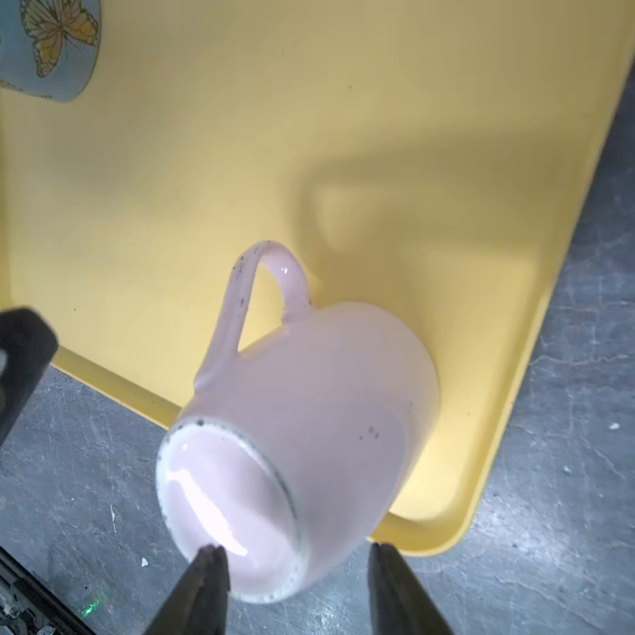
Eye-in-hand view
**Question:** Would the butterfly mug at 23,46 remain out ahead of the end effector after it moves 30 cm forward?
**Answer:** no

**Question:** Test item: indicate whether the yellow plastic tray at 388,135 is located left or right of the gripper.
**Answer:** For alignment with the yellow plastic tray, the direction of travel is right.

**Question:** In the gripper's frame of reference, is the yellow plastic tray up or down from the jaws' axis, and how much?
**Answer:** In the wrist view, the vertical jog that puts the tool tip in line with the yellow plastic tray is 8.8 cm up.

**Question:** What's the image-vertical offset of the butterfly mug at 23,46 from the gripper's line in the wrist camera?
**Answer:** Seen from the wrist camera, the butterfly mug at 23,46 sits off the gripper axis vertically, at 12.7 cm up.

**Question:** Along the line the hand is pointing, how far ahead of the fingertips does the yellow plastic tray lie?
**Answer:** The remaining forward travel before the fingers are even with the yellow plastic tray is 11.7 cm.

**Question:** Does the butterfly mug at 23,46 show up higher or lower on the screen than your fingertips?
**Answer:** In the image, the butterfly mug at 23,46 appears higher than the fingertips.

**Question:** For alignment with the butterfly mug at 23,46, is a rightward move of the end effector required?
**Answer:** no

